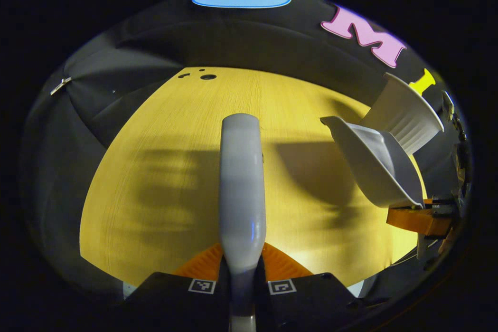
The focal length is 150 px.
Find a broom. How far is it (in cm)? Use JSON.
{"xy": [242, 190], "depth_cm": 11.2}
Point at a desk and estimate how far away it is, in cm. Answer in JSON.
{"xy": [154, 190], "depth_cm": 20.7}
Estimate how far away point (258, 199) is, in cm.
11.2
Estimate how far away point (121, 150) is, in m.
0.231
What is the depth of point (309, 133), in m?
0.303
